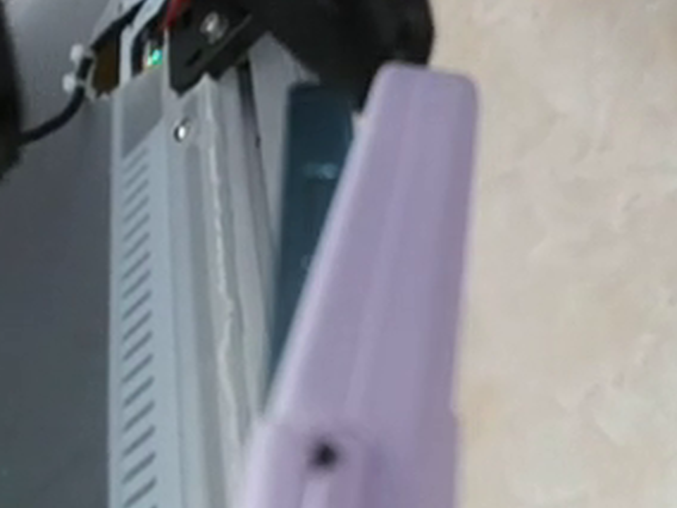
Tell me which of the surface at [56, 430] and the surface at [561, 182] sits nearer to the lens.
The surface at [561, 182]
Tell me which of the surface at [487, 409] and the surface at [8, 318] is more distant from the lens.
The surface at [8, 318]
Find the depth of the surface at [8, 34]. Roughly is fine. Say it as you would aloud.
Five inches
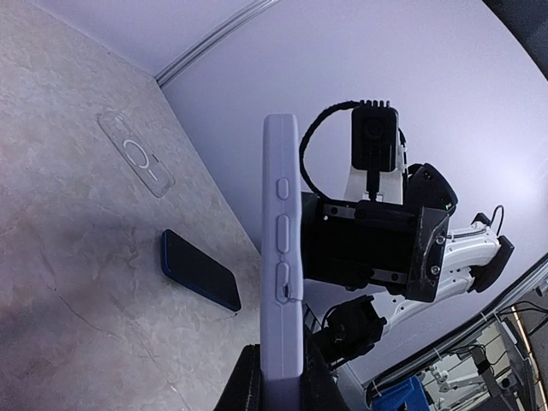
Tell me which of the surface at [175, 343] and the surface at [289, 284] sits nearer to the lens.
The surface at [289, 284]
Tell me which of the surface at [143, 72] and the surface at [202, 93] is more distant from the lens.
The surface at [202, 93]
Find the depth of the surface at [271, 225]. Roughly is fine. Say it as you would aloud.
Three inches
